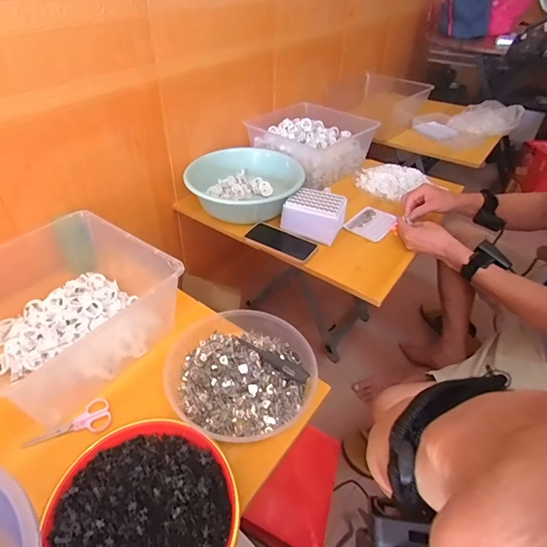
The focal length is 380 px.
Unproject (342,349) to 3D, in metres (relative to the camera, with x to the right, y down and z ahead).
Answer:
(0.212, 0.235, 1.226)

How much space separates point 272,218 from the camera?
0.923 meters

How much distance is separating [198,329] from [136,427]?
0.653 ft

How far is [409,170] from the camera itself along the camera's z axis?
3.612ft

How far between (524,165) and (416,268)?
77.4 centimetres

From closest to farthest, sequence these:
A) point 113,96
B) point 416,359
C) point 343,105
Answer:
point 113,96
point 416,359
point 343,105

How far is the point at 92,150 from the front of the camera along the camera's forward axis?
2.460 feet

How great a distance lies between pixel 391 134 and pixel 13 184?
51.38 inches

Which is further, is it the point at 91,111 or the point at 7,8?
the point at 91,111

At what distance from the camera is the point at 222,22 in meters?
0.891

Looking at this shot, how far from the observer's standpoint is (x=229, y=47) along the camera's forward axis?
3.098 ft

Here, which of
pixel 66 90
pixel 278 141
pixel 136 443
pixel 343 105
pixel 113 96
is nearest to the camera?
pixel 136 443

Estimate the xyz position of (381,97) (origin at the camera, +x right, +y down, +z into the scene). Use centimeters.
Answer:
(42.4, -69.9, 148.4)

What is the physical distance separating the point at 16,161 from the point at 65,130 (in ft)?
0.363

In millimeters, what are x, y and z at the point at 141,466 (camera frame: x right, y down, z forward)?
(-168, 242, 482)

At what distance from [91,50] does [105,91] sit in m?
0.076

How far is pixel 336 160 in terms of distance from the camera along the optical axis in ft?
3.430

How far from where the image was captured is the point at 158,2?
0.717 meters

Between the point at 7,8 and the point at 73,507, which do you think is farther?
the point at 7,8

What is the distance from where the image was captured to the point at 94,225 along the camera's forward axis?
2.310ft

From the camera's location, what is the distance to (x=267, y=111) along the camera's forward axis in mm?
1162

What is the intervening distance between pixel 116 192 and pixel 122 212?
0.052 metres

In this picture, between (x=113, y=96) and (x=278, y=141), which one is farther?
(x=278, y=141)
